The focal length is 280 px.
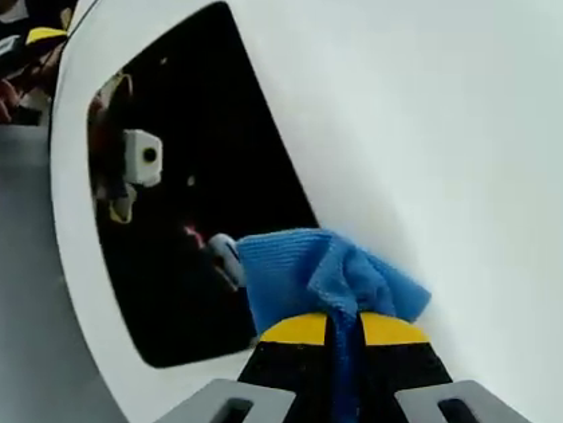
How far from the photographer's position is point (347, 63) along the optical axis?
0.142 meters

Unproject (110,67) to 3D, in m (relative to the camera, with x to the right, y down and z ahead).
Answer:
(-0.174, -0.131, 0.214)

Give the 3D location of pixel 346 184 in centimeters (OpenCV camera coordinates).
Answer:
(3.2, -1.3, 13.8)

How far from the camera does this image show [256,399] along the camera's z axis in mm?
57

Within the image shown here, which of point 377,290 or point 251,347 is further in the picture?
point 251,347

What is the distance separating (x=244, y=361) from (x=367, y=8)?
22.9 centimetres

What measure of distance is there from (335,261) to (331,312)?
0.84 inches

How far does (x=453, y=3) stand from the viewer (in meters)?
0.123

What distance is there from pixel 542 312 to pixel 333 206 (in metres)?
0.136

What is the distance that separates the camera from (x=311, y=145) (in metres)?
0.145

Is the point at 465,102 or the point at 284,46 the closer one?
the point at 465,102

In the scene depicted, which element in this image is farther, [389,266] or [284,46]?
[284,46]

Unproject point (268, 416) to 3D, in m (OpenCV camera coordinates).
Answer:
(-0.005, 0.045, 0.051)

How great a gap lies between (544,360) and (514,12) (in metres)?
0.233

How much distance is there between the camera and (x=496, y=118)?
0.375 ft

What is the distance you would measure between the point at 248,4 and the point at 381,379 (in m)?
0.229

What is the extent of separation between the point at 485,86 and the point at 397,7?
0.077m

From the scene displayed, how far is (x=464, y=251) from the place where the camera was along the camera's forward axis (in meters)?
0.118

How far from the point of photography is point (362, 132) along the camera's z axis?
138 millimetres

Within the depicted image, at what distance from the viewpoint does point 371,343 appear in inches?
3.19

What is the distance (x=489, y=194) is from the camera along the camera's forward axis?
0.377 ft
